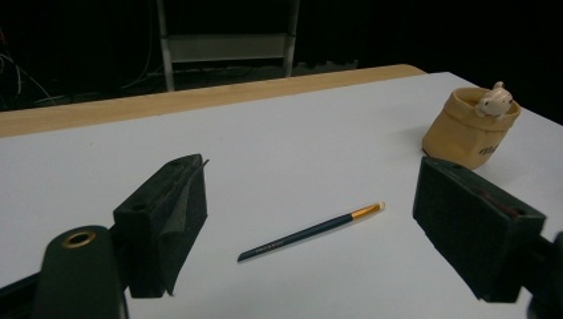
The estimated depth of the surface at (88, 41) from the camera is 135 cm.
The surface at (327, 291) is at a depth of 21 cm.
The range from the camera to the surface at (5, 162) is 27 cm.
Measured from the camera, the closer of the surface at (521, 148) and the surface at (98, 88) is the surface at (521, 148).
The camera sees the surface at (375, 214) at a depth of 28 cm.
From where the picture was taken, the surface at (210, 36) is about 157 cm away.
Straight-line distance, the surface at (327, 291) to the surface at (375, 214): 10 cm.
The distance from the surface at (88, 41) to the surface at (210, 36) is 58 cm.
